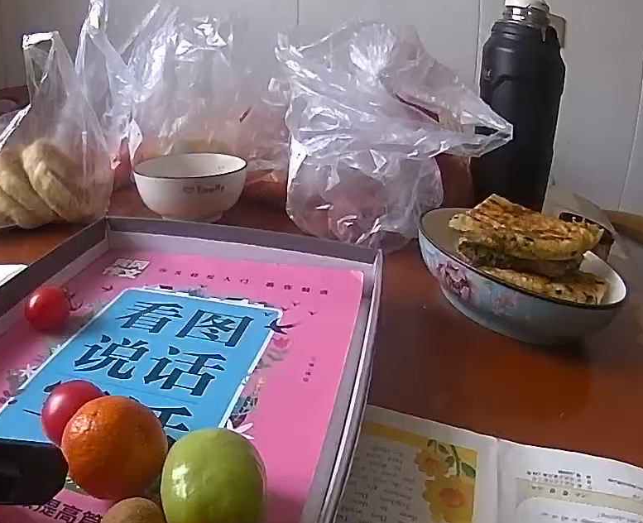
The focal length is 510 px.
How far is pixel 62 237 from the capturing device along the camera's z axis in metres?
0.460

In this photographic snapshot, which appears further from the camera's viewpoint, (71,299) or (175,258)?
(175,258)

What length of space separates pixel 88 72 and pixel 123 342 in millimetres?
348

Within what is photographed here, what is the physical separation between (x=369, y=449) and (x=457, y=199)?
39.4cm

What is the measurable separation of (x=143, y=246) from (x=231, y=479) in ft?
0.939

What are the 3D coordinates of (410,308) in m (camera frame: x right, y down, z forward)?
(0.066, 0.033, 0.378)

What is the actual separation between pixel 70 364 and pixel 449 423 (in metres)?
0.213

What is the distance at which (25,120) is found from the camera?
41.0 centimetres

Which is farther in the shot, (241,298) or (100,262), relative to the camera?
(100,262)

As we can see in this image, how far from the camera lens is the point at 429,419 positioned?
26.2 cm

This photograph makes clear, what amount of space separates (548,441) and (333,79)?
1.159ft

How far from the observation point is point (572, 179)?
108.7cm

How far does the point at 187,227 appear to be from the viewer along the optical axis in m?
0.390

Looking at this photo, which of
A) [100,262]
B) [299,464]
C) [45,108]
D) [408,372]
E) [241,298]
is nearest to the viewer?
[299,464]

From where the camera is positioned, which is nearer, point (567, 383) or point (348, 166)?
point (567, 383)

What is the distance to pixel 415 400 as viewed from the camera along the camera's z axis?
0.910 ft

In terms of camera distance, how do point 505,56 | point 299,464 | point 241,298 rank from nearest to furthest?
1. point 299,464
2. point 241,298
3. point 505,56

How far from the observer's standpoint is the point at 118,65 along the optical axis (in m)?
0.484

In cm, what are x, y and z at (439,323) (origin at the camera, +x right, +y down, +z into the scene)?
(8.7, 4.1, 36.5)

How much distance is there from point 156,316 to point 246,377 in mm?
88

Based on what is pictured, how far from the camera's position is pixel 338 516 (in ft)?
0.635

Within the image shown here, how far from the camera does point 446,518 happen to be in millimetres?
201

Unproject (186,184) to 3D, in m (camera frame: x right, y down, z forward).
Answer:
(-0.118, -0.074, 0.452)
